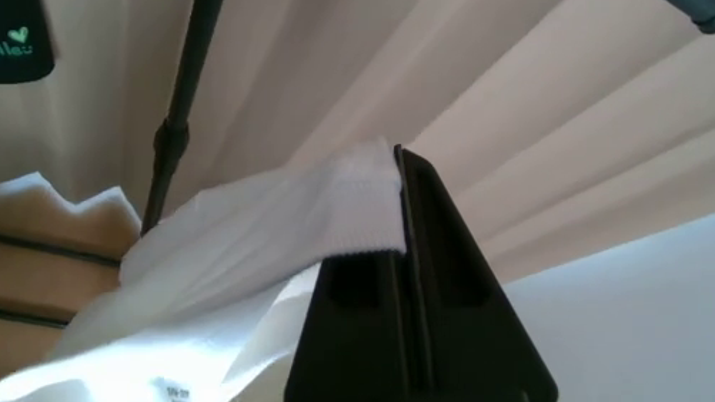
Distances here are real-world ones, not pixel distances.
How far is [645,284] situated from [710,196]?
23.9 cm

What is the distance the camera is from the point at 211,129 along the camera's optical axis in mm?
883

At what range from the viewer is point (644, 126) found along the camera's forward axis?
72.7 cm

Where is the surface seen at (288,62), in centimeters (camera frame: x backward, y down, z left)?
(-69.3, -21.0, 10.3)

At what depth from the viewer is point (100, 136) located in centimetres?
95.1

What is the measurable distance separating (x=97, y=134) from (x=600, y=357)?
1.20 m

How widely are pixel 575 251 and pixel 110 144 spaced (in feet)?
3.64

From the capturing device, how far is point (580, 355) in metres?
1.11

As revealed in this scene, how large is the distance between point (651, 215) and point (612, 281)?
0.20m

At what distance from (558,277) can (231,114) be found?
0.91 metres

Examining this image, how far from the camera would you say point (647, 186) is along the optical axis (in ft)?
2.88

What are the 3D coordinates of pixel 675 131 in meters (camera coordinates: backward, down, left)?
(-0.731, -0.110, -0.503)

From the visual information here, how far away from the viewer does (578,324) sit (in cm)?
113.7

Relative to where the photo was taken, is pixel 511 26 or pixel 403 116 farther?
pixel 403 116

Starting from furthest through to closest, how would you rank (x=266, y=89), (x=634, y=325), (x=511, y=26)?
1. (x=634, y=325)
2. (x=266, y=89)
3. (x=511, y=26)

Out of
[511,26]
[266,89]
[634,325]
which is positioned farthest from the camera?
[634,325]

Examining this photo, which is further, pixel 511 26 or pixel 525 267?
pixel 525 267

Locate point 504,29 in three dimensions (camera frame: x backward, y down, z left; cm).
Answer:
(-58.5, -21.9, -18.7)

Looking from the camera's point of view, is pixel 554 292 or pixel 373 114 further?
pixel 554 292

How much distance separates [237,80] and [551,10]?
47.0 centimetres

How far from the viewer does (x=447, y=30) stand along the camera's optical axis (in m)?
0.60

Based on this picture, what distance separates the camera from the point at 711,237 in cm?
91.5

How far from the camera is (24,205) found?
3.695 feet
